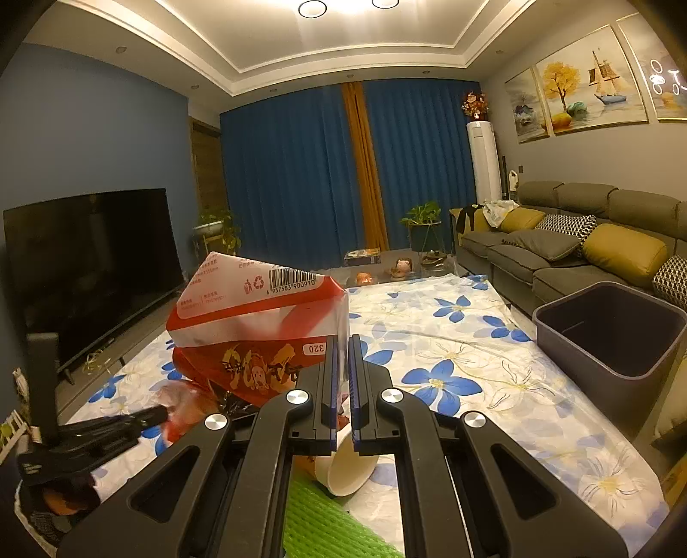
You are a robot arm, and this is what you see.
Question: Is the spot at pixel column 153, row 233 less than 2.8 metres away from where the picture was taken?
Answer: Yes

Question: Between the spot at pixel column 187, row 83 and the spot at pixel column 231, row 70, which is nearer the lens?
Answer: The spot at pixel column 187, row 83

Question: Estimate how far from the lens the spot at pixel column 474, row 81 is. No need to be exact.
Answer: 2.6 metres

Question: Say how far the spot at pixel column 267, row 358 is from the spot at pixel column 153, row 233. No need to be exact.
Answer: 2.0 metres

Question: Which is the more distant of the spot at pixel column 483, row 119 and the spot at pixel column 316, row 418?
Answer: The spot at pixel column 483, row 119

Question: Judge whether the spot at pixel column 267, row 358 lies more than 0.34 metres away from the camera.
Answer: No

Question: What's the distance between the spot at pixel column 231, row 70 and the spot at pixel column 316, row 418? No need to be exact.
Answer: 3.3 metres

